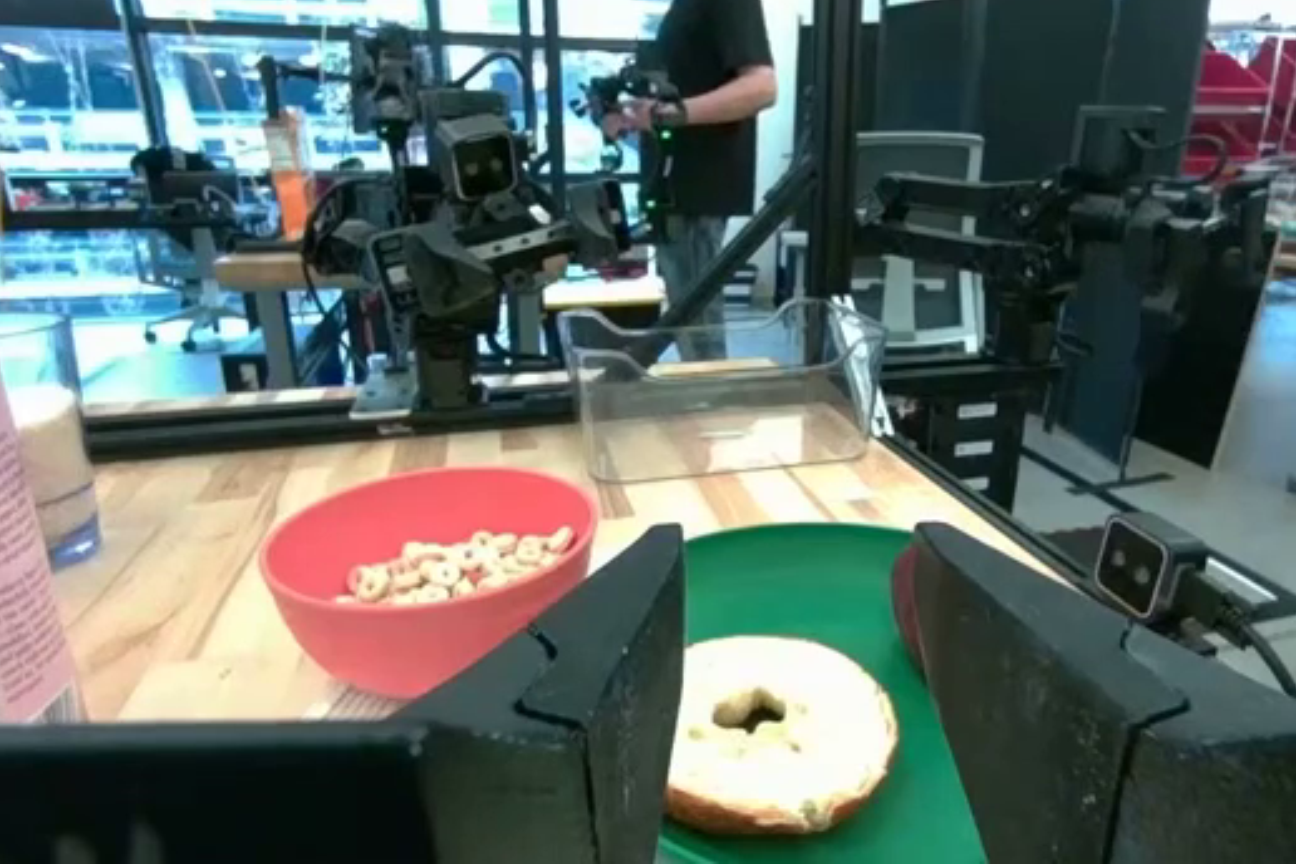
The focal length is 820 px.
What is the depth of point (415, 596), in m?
0.396
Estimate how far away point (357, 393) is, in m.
0.790
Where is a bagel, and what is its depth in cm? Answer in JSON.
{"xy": [787, 717], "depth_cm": 32.5}
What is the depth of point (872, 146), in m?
2.381
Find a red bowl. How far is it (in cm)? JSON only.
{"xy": [393, 649], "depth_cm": 32.7}
